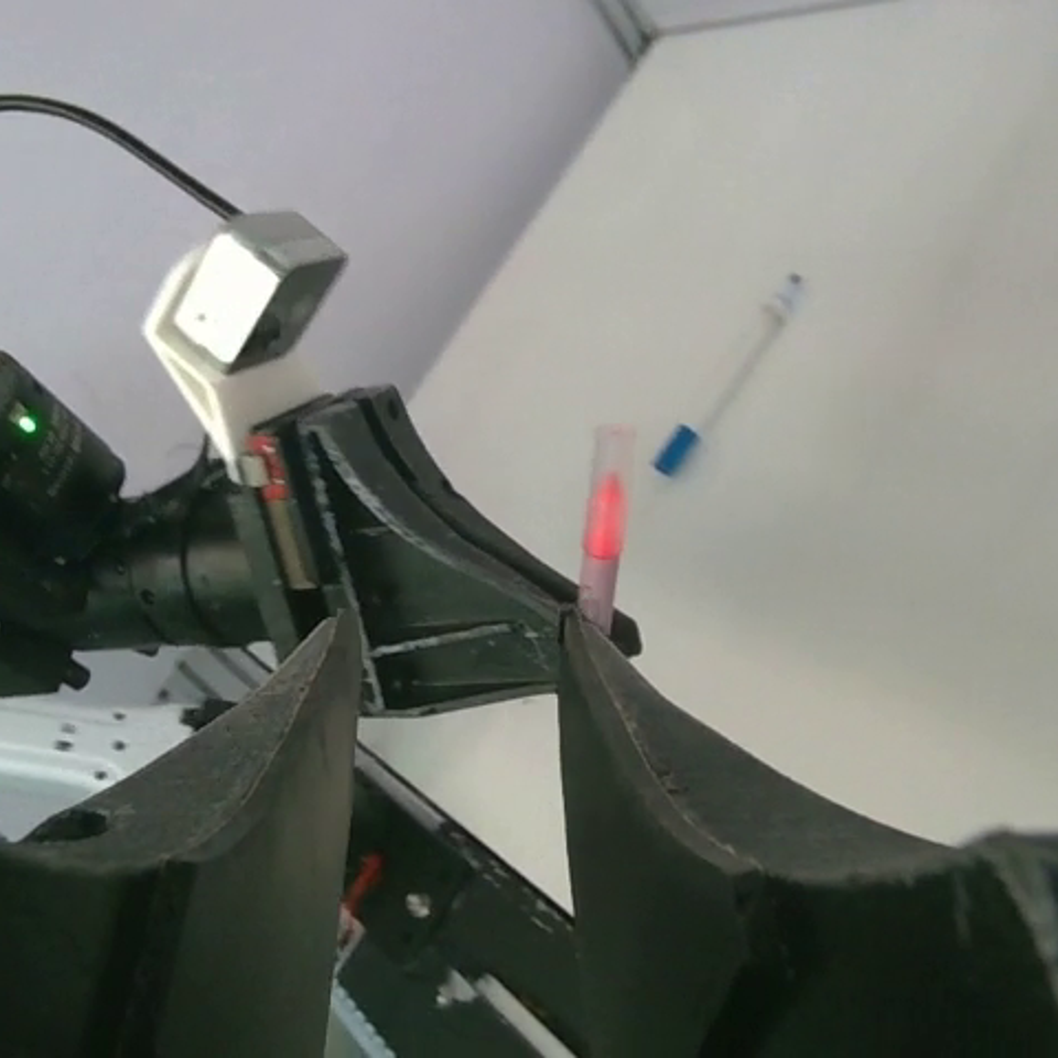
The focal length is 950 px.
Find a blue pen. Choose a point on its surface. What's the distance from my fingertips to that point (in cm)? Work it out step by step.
Where the fingertips would meet: pixel (458, 637), depth: about 14.9 cm
Blue pen: pixel (684, 439), depth: about 62.5 cm
Ahead = object depth - fingertip depth = 62.5 - 14.9 = 47.6 cm
Right of the fingertips: about 14.3 cm
Down from the fingertips: about -7.6 cm
Total distance = sqrt(ahead^2 + right^2 + down^2) = sqrt(47.6^2 + 14.3^2 + (-7.6)^2) = 50.3 cm
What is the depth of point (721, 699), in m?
0.53
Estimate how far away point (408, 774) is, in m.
0.63
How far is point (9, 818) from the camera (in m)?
0.77
